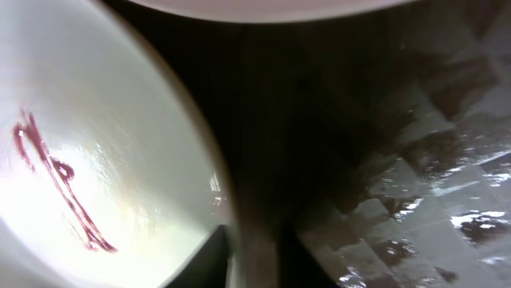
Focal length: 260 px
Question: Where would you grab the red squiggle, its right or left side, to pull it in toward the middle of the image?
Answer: right

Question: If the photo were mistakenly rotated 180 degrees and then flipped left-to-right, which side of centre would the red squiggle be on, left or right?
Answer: left

